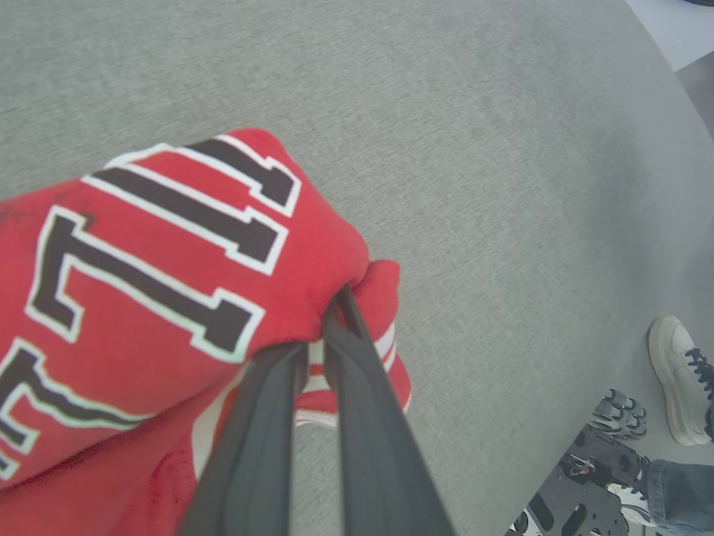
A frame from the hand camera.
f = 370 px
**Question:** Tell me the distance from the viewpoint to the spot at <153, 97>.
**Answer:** It's 19.0 cm away.

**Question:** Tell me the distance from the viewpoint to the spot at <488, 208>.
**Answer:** It's 26.5 cm away.

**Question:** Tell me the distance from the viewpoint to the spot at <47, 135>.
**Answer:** It's 16.6 cm away.

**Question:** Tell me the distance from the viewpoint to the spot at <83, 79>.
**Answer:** It's 17.9 cm away.

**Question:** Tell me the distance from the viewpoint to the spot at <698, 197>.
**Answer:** It's 40.2 cm away.

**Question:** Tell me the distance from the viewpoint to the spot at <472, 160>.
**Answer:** It's 26.9 cm away.

